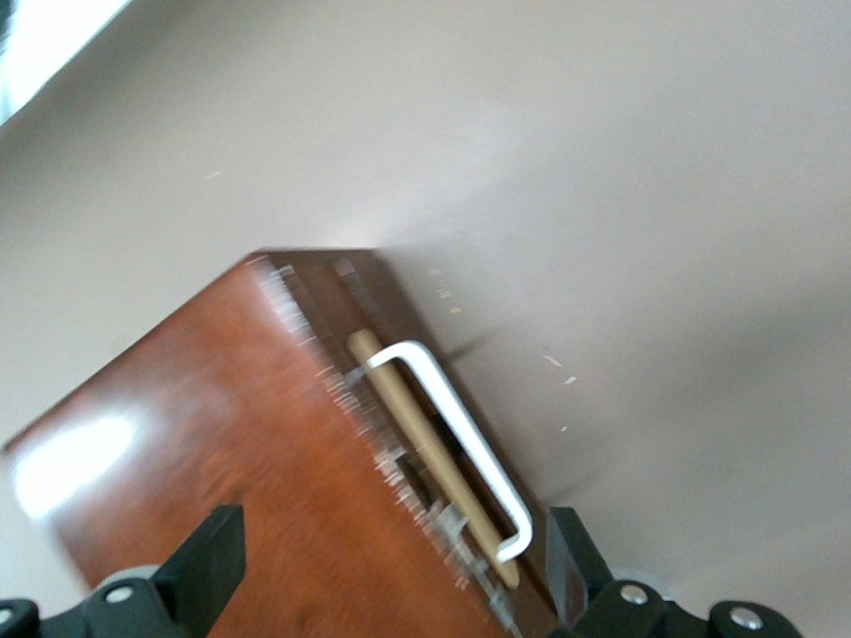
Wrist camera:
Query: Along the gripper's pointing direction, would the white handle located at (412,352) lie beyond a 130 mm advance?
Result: yep
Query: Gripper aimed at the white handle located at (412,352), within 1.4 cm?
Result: nope
